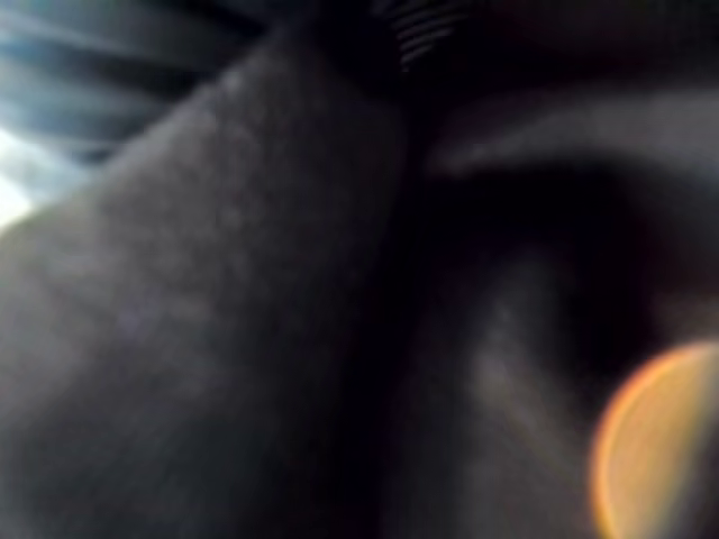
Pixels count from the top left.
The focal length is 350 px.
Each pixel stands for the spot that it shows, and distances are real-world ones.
The distance from the spot at pixel [316, 186] to the spot at pixel [254, 234] is 0.6 in.
The camera is separated from the spot at pixel [318, 336] by 2.5 in.
The camera depth at the spot at pixel [245, 144] is 2.4 in.
Along the camera's viewing axis, the spot at pixel [228, 228] is 2.4 in out.
Seen from the camera, the spot at pixel [316, 186] lies at a depth of 2.6 in.
Going straight from the spot at pixel [354, 163] to the spot at pixel [228, 228] covers 1.1 in.
The camera depth at the spot at pixel [354, 163] is 2.8 in.
